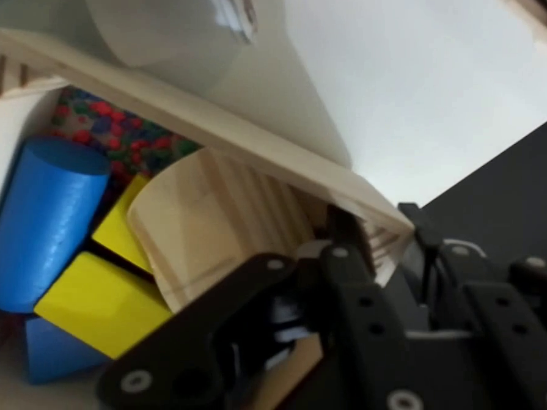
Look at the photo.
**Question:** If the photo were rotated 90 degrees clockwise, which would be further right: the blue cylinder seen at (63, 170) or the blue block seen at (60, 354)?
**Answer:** the blue cylinder

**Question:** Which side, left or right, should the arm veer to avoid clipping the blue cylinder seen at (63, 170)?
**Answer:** right

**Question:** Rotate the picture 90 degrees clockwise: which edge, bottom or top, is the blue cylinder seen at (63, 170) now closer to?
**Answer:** top

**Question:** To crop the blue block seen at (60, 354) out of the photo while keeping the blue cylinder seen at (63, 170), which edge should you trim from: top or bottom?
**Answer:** bottom

